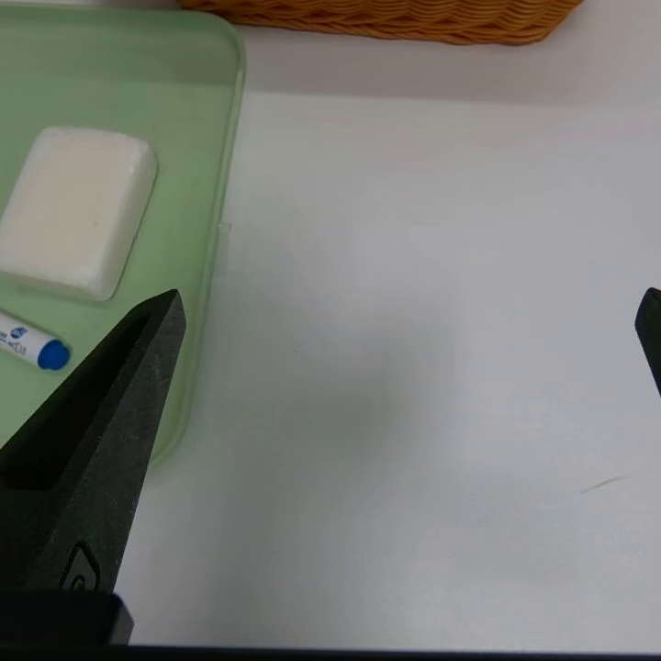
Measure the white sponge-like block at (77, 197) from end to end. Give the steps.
Real span ≈ 8.6 cm
Endpoints: (46, 287), (102, 130)
Apparent span = √((102 - 46)² + (287 - 130)²) = 167 px
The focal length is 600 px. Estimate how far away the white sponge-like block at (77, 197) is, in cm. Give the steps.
Distance = focal length · real span / apparent span = 600 · 8.6 / 167 = 30.9 cm
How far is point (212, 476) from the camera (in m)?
0.283
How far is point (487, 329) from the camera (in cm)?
30.0
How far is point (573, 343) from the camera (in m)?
0.296
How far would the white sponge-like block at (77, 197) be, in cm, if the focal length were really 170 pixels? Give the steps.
Distance = focal length · real span / apparent span = 170 · 8.6 / 167 = 8.8 cm
